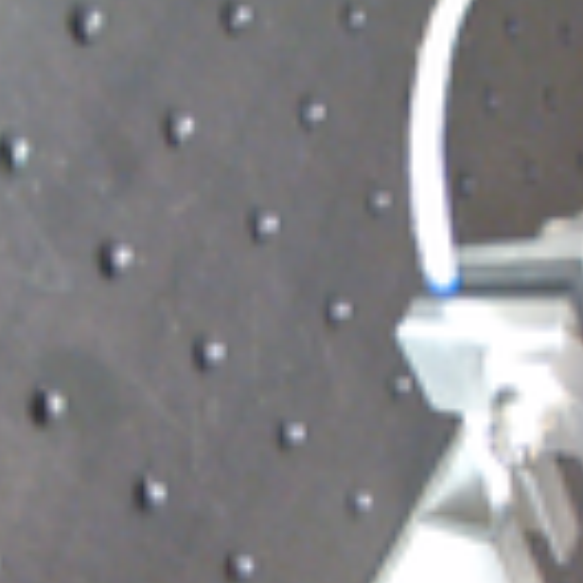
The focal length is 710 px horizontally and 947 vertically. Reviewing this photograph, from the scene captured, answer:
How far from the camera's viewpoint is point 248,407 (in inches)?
5.87

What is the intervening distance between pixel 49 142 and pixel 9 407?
0.123 ft

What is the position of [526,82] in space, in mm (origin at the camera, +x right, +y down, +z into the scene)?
(75, -51, 215)

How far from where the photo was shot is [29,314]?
0.122 meters

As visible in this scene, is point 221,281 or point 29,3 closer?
point 29,3

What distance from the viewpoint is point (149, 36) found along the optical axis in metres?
0.138

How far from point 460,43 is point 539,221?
0.052 meters

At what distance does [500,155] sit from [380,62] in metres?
0.051

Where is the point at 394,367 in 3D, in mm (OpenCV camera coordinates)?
(26, 14, 175)

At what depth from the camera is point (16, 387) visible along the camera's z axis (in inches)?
4.72

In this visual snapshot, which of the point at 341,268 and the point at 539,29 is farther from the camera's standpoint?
the point at 539,29

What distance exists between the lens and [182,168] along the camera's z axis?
14.2 centimetres

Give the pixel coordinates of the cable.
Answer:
(433, 149)

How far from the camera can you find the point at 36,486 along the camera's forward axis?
0.398 ft

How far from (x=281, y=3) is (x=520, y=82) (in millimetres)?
92

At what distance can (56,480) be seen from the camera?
0.124 metres

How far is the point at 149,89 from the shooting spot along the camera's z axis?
0.452 feet

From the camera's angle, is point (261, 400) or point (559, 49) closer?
point (261, 400)
